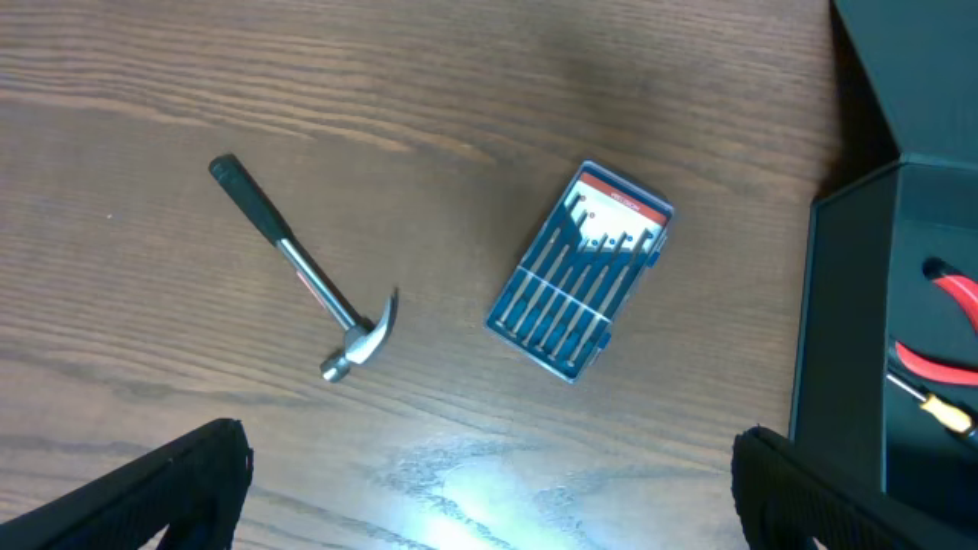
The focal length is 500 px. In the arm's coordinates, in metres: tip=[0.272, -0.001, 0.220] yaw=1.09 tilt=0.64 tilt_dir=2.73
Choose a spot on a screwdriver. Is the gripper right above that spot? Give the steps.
Screwdriver: at (952, 417)
Where the gripper would land: (509, 391)
Gap right in the image ≈ 0.260 m
Gap up in the image ≈ -0.013 m
Image right, in the arm's axes = (cos(yaw), sin(yaw)) = (cos(1.09), sin(1.09)) = (0.462, 0.887)
Image up, in the arm's axes = (-sin(yaw), cos(yaw)) = (-0.887, 0.462)
Move = gap right × image right + gap up × image up = 0.260 × (0.462, 0.887) + (-0.013) × (-0.887, 0.462) = (0.132, 0.225) m
Target = tip + move = (0.272, -0.001) + (0.132, 0.225) = (0.404, 0.224) m
Distance to move = √(0.132² + 0.225²) = 0.261 m
Lined up (within 0.02 m)? 0.261 ≥ 0.02, so no
